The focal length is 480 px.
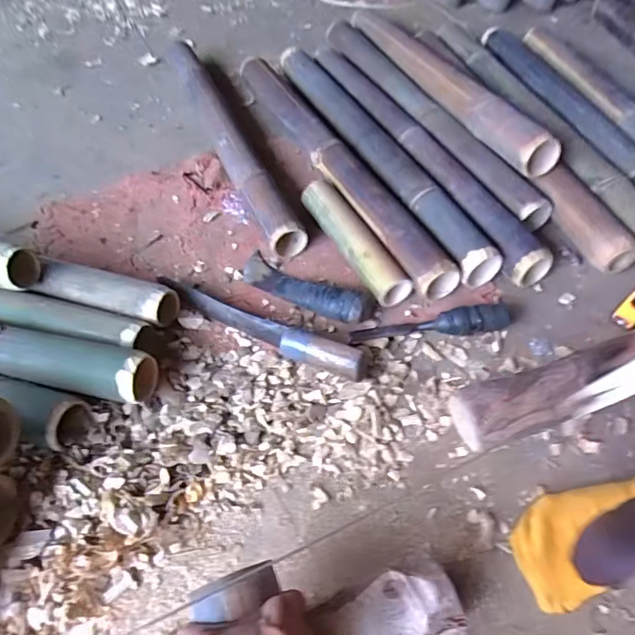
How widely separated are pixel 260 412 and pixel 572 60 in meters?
0.794

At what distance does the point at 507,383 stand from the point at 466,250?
0.642 ft

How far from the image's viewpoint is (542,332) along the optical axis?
1.965 ft

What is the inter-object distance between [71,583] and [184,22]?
1231 millimetres

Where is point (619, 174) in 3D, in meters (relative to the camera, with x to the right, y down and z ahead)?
(0.427, -0.200, 0.666)

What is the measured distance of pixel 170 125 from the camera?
0.938m

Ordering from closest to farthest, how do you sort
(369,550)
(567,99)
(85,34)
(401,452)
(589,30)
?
(369,550)
(401,452)
(567,99)
(589,30)
(85,34)

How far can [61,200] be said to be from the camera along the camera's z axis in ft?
2.722

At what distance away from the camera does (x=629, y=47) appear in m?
0.883

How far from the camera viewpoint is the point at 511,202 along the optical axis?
661mm

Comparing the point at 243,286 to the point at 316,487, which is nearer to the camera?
the point at 316,487

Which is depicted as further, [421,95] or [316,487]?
[421,95]

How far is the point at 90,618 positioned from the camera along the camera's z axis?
1.486 ft

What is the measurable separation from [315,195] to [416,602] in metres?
0.523

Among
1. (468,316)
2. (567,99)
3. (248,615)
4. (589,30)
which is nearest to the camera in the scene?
(248,615)

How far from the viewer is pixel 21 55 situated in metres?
1.180

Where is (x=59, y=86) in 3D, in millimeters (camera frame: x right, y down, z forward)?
(-544, -485, 1053)

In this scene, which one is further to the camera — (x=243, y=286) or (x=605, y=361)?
(x=243, y=286)

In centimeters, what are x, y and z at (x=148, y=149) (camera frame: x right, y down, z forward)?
(-30.9, -30.8, 90.8)

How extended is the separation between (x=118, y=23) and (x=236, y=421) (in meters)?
1.141

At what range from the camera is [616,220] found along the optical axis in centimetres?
61.8

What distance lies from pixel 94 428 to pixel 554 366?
52.2 centimetres

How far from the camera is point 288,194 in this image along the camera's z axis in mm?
751
